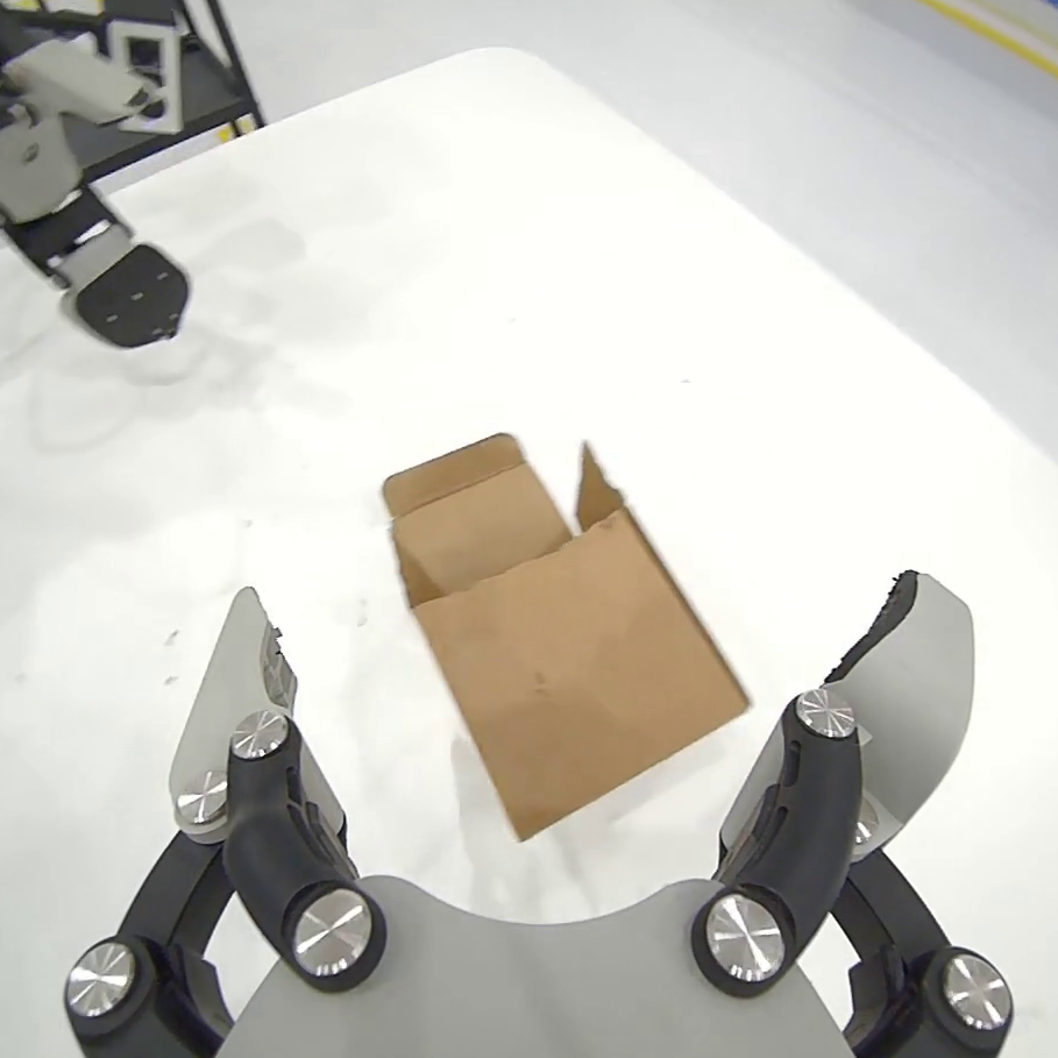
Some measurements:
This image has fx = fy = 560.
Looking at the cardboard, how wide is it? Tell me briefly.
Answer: Best guess: 82 millimetres.
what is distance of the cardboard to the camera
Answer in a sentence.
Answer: The camera is 184 millimetres from the cardboard.
